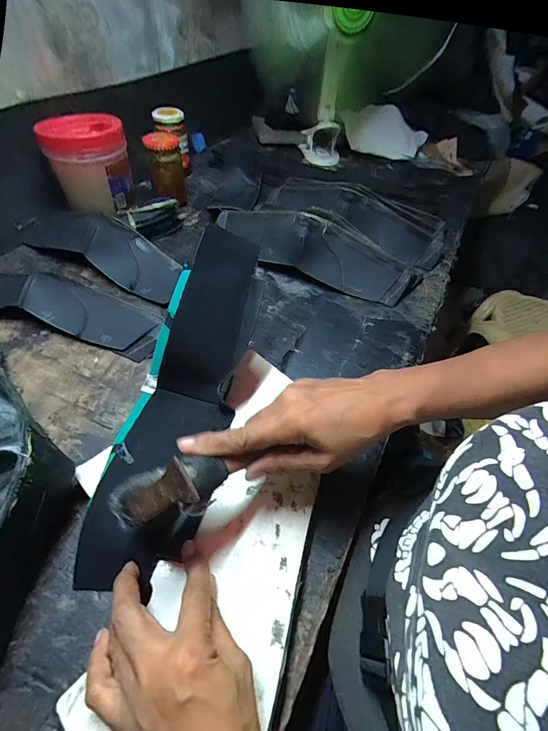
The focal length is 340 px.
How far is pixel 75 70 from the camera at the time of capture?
1.805 ft

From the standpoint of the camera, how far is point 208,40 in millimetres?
721

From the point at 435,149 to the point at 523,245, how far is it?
0.586 metres

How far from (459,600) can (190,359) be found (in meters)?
0.281

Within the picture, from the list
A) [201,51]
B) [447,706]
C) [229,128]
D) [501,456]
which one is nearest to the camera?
[447,706]

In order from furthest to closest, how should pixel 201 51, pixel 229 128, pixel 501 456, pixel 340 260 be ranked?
pixel 229 128 → pixel 201 51 → pixel 340 260 → pixel 501 456

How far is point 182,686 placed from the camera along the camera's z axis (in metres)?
0.183

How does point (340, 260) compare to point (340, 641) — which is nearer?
point (340, 641)

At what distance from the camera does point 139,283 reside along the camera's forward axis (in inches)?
19.48

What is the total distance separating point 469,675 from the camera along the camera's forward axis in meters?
0.144

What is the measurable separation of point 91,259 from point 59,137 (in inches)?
6.62

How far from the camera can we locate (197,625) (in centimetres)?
20.7

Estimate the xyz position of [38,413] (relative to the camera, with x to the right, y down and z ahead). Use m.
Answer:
(-0.253, 0.051, 0.367)

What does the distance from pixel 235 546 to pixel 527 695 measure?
0.196 m

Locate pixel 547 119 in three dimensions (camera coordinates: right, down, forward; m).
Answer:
(0.828, -0.743, 1.031)

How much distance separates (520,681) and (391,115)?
102.2 cm

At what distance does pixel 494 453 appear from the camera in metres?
0.196

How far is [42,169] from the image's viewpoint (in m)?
0.536

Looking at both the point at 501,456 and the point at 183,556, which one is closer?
the point at 501,456

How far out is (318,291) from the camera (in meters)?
0.523

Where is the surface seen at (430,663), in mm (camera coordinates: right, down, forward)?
(73, 139, 159)

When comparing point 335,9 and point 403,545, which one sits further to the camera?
point 335,9

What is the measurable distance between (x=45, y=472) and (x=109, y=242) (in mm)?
357
